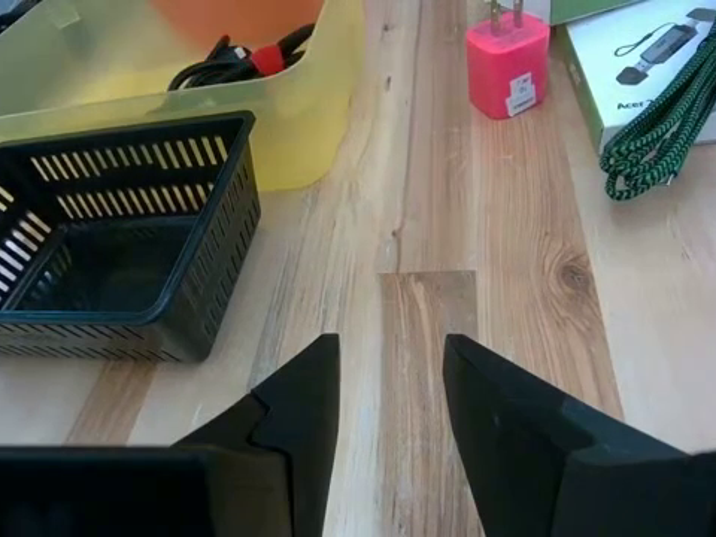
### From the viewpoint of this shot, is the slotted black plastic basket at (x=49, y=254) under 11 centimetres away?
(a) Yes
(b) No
b

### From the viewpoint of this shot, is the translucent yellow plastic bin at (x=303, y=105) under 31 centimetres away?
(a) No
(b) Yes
b

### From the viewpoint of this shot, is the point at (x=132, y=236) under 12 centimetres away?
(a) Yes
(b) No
b

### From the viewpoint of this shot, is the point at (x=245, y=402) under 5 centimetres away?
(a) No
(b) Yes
a

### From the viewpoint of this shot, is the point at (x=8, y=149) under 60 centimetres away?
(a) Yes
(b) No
a

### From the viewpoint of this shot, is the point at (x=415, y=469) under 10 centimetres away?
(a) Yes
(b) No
b

